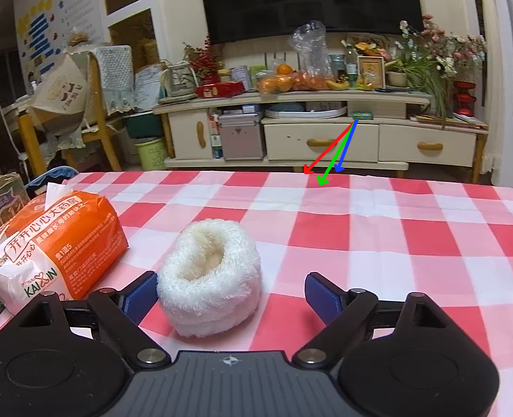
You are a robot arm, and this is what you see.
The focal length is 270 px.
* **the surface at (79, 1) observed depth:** 50.0 inches
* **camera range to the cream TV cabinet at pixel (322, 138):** 44.6 inches
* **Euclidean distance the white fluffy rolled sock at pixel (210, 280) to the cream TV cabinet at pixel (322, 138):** 43.6 inches
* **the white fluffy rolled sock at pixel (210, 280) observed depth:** 4.8 inches
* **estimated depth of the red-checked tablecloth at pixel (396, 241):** 8.1 inches
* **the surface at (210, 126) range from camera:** 50.0 inches
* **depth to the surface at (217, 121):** 49.1 inches
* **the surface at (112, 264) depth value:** 8.4 inches
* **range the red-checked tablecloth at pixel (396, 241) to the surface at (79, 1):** 93.3 inches
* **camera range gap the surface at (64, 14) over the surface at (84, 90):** 8.1 inches
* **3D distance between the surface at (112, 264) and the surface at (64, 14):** 93.9 inches
